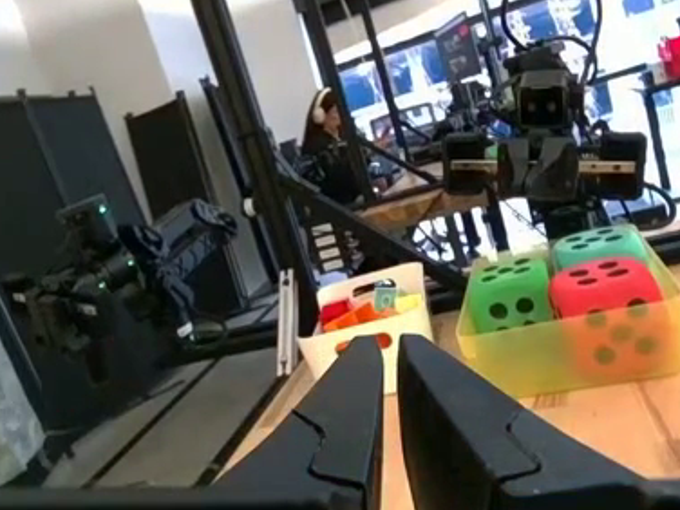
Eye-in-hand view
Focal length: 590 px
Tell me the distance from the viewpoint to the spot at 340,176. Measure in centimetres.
Roughly 210.0 centimetres.
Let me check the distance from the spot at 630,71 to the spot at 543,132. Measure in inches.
Roughly 150.4 inches.
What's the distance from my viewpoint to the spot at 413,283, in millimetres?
Roughly 745 millimetres.
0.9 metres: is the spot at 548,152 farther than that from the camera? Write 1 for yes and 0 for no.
0
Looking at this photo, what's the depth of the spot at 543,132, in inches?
Roughly 22.2 inches.
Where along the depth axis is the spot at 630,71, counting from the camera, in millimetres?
Roughly 3819 millimetres.
